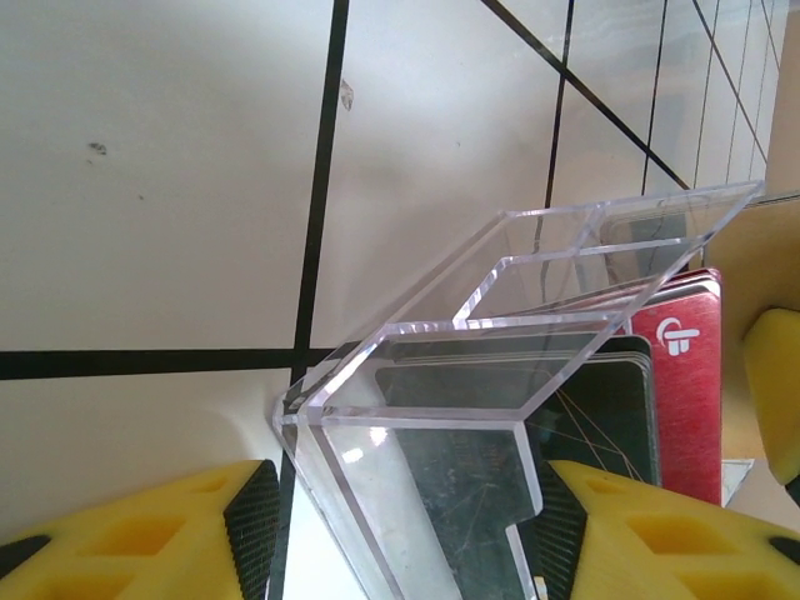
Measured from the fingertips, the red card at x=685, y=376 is 7.0 cm away.
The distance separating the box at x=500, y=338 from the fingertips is 3.3 cm.
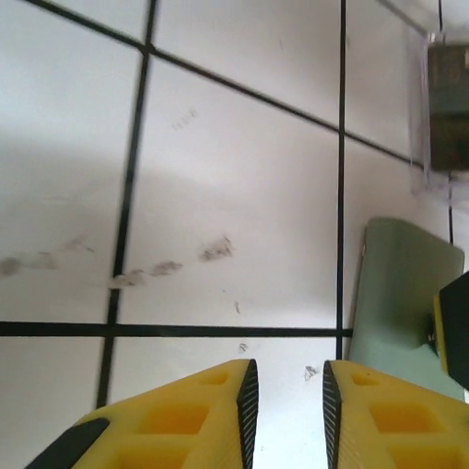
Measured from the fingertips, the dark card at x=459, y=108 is 19.9 cm away.
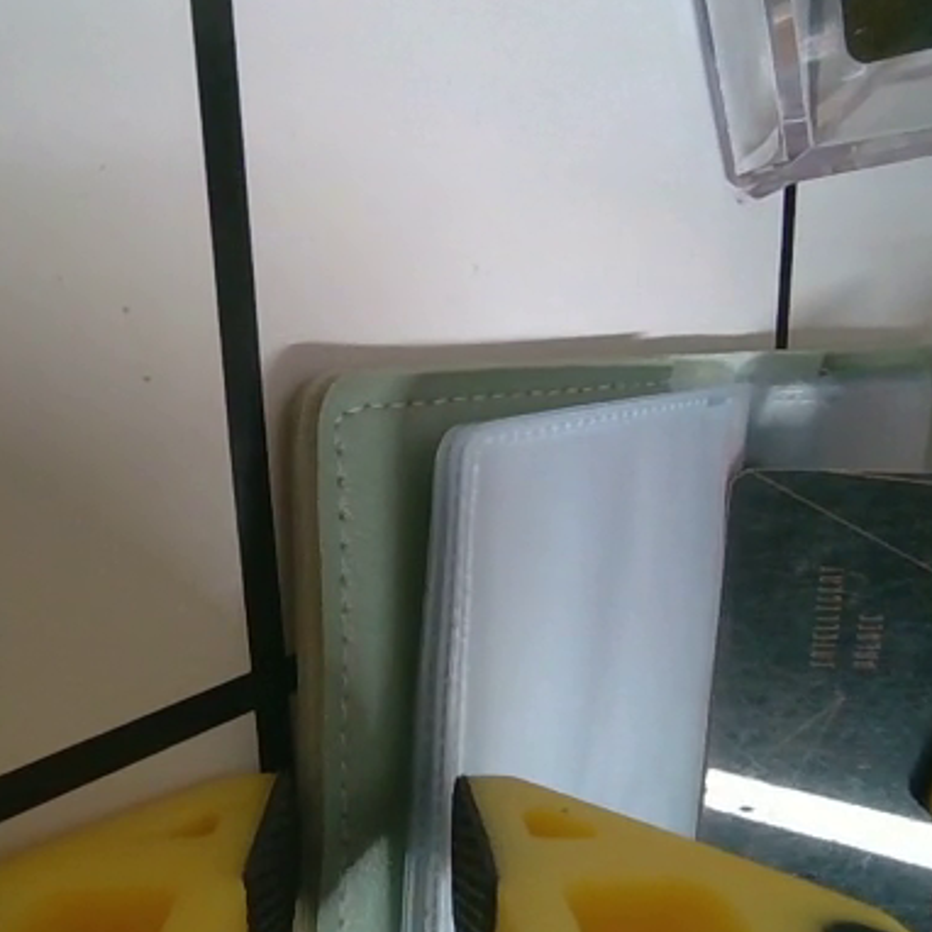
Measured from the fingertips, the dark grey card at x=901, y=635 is 8.4 cm away.
